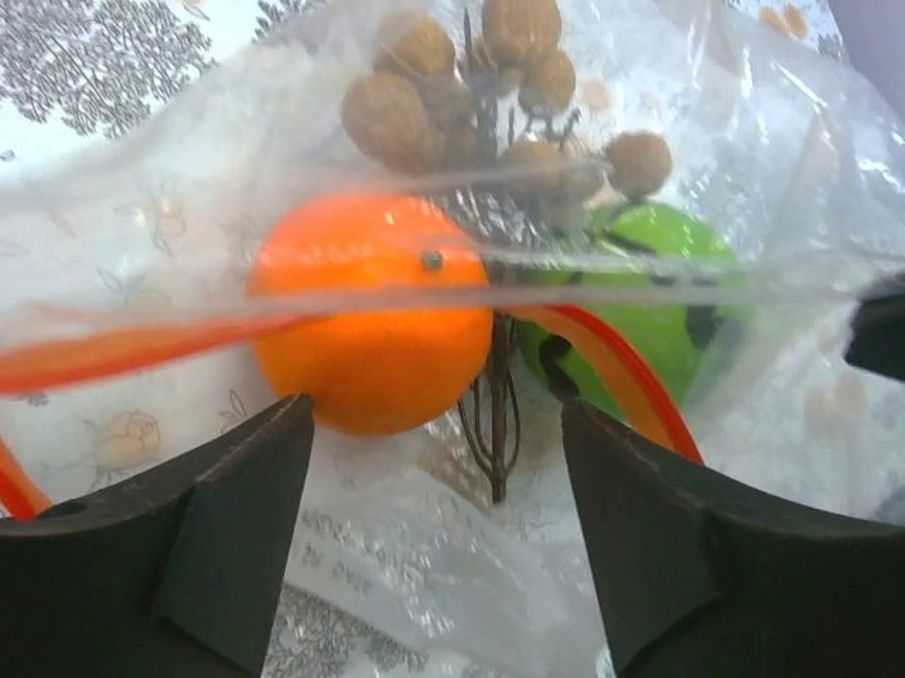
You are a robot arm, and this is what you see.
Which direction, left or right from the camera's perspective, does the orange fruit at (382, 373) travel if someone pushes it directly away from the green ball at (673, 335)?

left

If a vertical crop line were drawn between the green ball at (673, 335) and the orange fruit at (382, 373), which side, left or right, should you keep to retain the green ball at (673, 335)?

right

